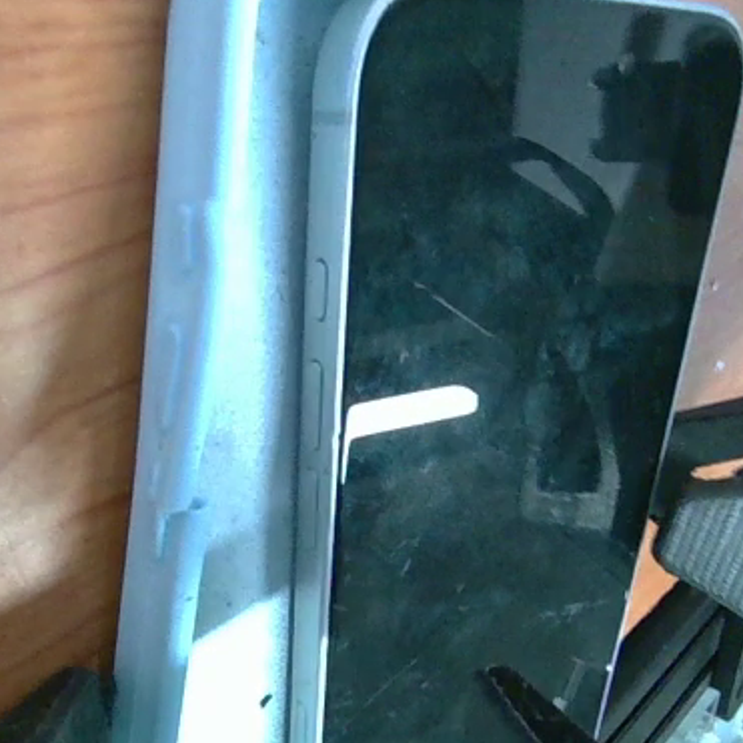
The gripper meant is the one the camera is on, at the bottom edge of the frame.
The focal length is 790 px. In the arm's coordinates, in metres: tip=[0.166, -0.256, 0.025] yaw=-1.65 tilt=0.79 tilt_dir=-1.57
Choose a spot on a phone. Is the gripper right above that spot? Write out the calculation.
Phone: pixel (523, 135)
Going straight down, the gripper lands at: (218, 669)
Error right in the picture ≈ 0.039 m
Error up in the picture ≈ 0.065 m
Picture right, in the arm's axes = (cos(yaw), sin(yaw)) = (cos(-1.65), sin(-1.65)) = (-0.079, -0.997)
Picture up, in the arm's axes = (-sin(yaw), cos(yaw)) = (0.997, -0.079)
Move = error right × picture right + error up × picture up = 0.039 × (-0.079, -0.997) + 0.065 × (0.997, -0.079) = (0.062, -0.044) m
New position = tip + move = (0.166, -0.256) + (0.062, -0.044) = (0.228, -0.300) m
Length of the move = √(0.062² + (-0.044)²) = 0.076 m
Lined up (within 0.02 m)? 0.076 ≥ 0.02, so no
